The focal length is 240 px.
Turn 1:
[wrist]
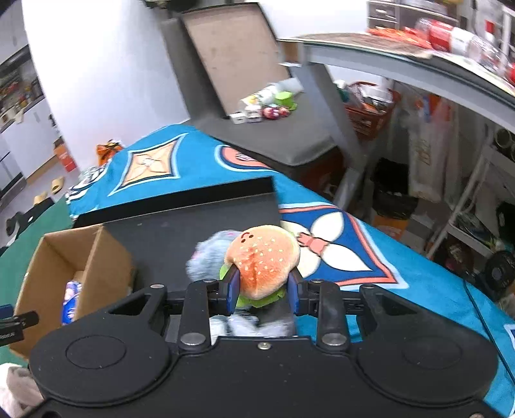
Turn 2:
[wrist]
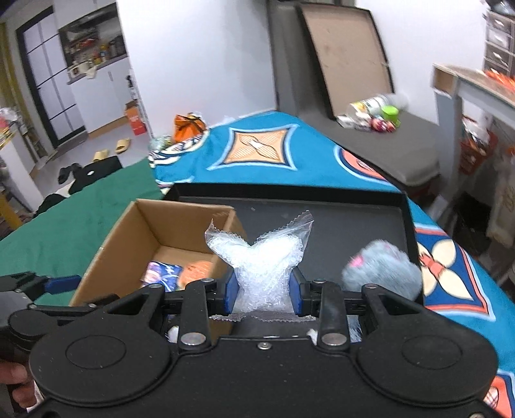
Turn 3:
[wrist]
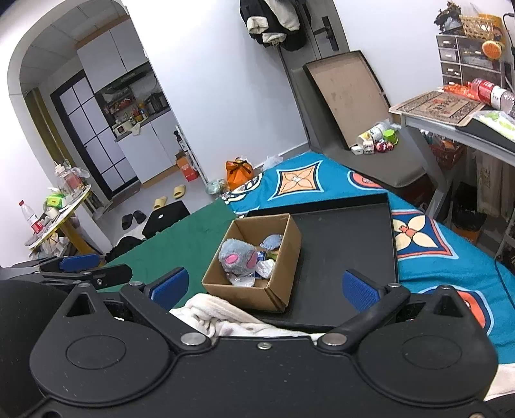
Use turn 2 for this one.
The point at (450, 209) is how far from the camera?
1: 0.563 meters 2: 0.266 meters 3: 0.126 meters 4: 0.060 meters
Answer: 1: 0.563 meters
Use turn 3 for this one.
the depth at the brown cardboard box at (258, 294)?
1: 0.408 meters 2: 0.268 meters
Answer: 1: 0.408 meters
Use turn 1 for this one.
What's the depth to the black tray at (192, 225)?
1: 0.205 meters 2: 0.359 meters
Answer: 2: 0.359 meters
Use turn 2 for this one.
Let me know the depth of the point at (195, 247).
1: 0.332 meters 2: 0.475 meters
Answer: 1: 0.332 meters
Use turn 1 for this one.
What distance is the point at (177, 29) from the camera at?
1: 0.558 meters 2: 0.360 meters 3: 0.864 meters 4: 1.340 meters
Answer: 1: 0.558 meters
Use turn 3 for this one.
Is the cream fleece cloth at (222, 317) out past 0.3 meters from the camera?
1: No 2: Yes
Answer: 2: Yes
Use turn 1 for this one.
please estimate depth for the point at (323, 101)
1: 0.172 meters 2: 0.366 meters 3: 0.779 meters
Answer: 2: 0.366 meters
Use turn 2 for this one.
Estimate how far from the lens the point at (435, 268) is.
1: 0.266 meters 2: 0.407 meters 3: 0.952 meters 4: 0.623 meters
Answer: 1: 0.266 meters
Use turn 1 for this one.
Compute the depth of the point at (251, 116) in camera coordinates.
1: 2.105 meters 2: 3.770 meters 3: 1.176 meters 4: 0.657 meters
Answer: 4: 0.657 meters
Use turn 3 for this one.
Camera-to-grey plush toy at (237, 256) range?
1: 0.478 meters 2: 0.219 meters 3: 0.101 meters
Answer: 1: 0.478 meters
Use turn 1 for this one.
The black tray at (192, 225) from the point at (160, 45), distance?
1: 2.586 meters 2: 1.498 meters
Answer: 2: 1.498 meters
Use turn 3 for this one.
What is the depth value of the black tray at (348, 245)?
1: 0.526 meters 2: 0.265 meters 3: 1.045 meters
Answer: 1: 0.526 meters
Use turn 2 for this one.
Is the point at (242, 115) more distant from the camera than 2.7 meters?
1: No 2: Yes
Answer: 1: No
